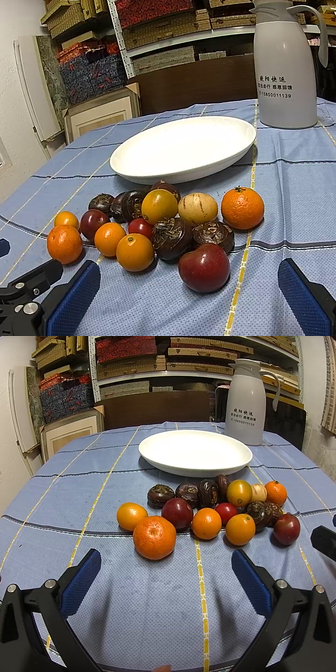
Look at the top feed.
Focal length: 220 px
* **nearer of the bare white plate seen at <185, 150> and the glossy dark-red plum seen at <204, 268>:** The glossy dark-red plum.
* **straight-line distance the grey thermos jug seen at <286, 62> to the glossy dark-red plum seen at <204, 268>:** 40.5 cm.
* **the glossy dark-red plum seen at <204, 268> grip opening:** 3.9 cm.
